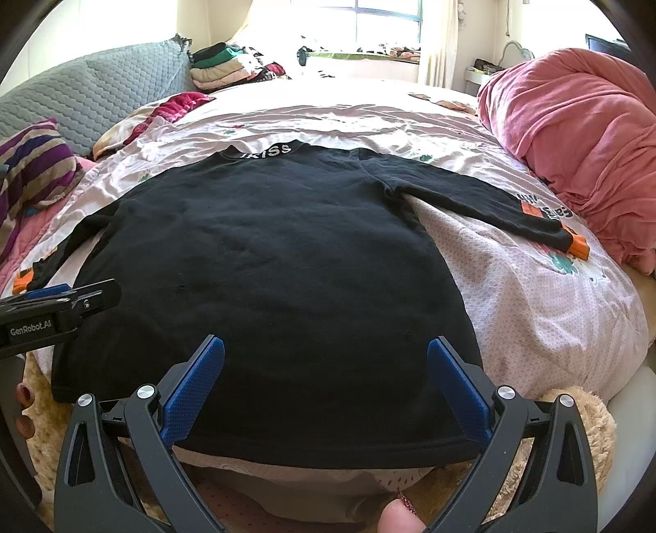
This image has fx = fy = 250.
Q1. Who's farther from the camera here, point column 415, row 430 or point column 371, row 144? Tell me briefly.
A1. It's point column 371, row 144.

Q2. Work out how far point column 177, row 304 is from the camera's viewpoint. Use centimeters. Roughly is fine. Tell me briefly.
A2. About 19 cm from the camera.

Q3. So how far away from us is point column 401, row 128 in this picture? Use centimeters. Roughly is fine. Tell me briefly.
A3. Point column 401, row 128 sits about 51 cm away.

Q4. Let me know whether point column 381, row 151 is farther from the camera than 18 cm.
A4. Yes.

Q5. Now determine: point column 388, row 354 or point column 269, row 162, which is farther from the camera? Tell me briefly.
A5. Point column 269, row 162 is further away.

Q6. How far from point column 269, row 162 is point column 415, row 430? Use centimeters. Roughly is fine. Tell me briefly.
A6. It's about 41 cm.

